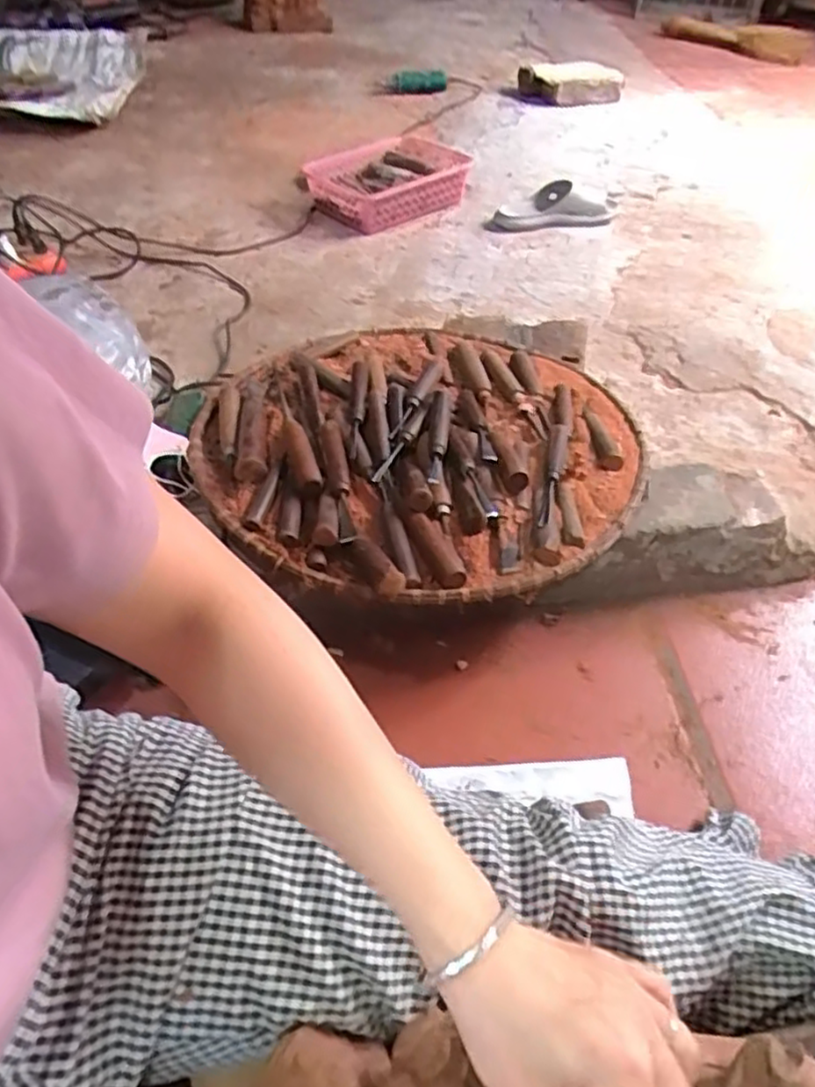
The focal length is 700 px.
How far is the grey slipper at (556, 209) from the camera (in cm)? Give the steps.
Edge pixels: (486, 222), (612, 213)
Real span parallel to the image plane ≈ 23.9 cm
Apparent span = √((612 - 486)² + (222 - 213)²) = 126 px
Depth = focal length · real span / apparent span = 700 · 23.9 / 126 = 132.8 cm
